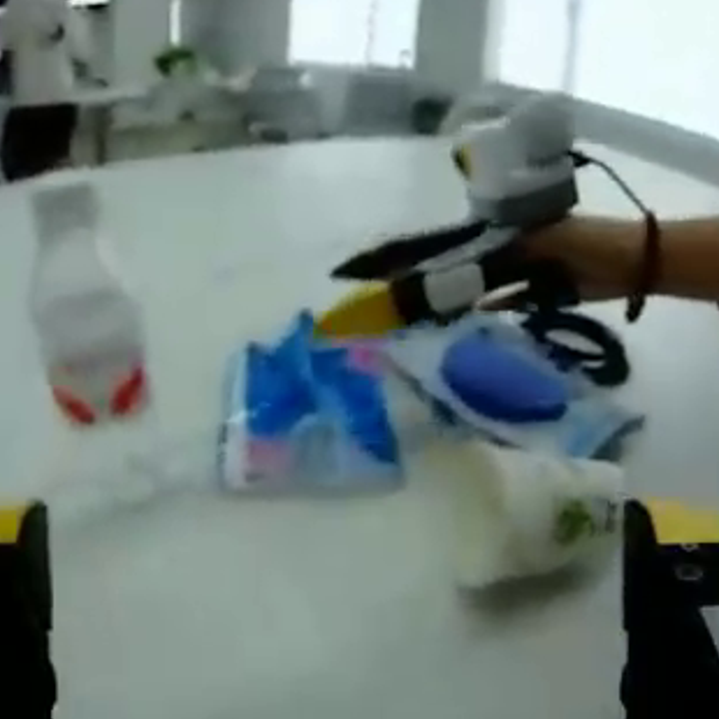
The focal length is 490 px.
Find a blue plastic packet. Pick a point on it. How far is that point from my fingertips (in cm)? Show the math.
Where the fingertips would meet: pixel (323, 489), depth ≈ 12.4 cm
Blue plastic packet: pixel (304, 425), depth ≈ 25.0 cm
Forward = object depth − fingertip depth = 25.0 − 12.4 = 12.6 cm
Right of the fingertips ≈ -1.2 cm
Down from the fingertips ≈ 1.5 cm
Straight-line distance = √(forward² + right² + down²) = √(12.6² + (-1.2)² + 1.5²) = 12.7 cm
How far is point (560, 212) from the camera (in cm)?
27.7
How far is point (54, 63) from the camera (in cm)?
201.1
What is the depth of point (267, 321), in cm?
42.2
